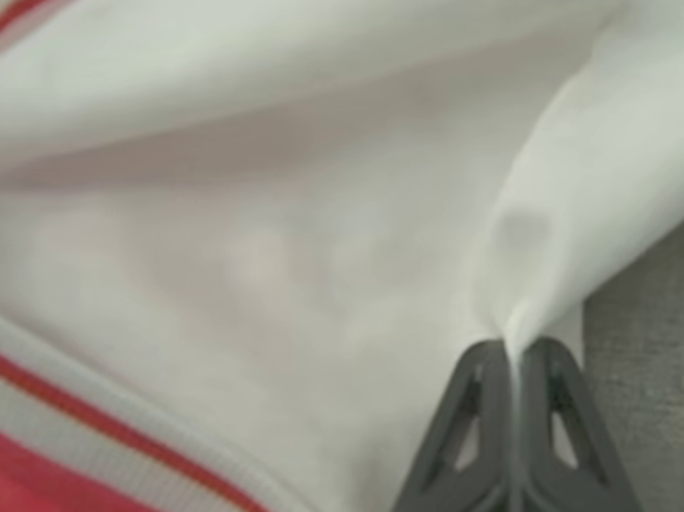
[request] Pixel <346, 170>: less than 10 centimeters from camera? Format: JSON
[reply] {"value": false}
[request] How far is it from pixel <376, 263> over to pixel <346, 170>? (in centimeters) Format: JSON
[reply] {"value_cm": 1.4}
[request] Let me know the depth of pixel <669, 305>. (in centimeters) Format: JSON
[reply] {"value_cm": 10.4}
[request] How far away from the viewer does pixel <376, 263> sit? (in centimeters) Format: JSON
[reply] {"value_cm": 12.2}
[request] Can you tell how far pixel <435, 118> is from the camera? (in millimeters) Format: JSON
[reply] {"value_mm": 120}
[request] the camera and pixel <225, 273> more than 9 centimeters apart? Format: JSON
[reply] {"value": true}
